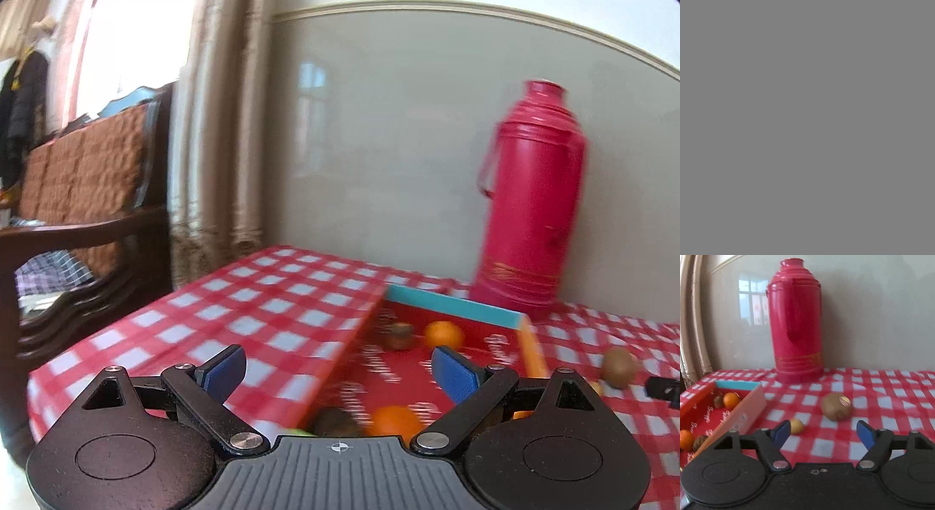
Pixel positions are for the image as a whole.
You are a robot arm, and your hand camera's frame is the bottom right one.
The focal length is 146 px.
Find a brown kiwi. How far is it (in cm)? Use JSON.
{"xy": [836, 406], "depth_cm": 24.2}
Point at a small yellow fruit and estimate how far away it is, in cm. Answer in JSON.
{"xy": [796, 426], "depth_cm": 22.4}
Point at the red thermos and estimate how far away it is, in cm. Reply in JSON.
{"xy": [795, 319], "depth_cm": 30.3}
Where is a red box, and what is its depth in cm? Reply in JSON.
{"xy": [706, 418], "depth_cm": 25.4}
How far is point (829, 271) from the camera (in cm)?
35.8
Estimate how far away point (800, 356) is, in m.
0.362
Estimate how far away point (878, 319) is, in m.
0.409
